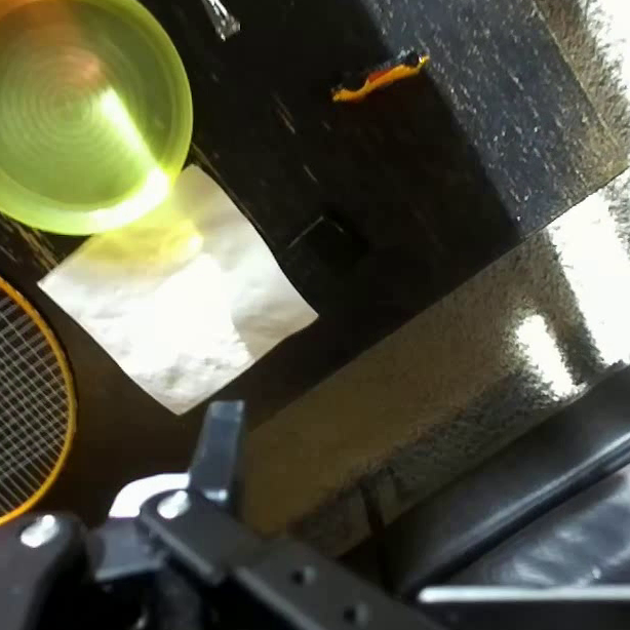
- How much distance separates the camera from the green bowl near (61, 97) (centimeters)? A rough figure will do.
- 56 cm
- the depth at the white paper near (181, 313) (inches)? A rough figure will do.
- 25 in
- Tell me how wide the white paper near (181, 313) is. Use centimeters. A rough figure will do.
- 16 cm
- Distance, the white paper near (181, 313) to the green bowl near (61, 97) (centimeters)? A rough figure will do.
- 19 cm
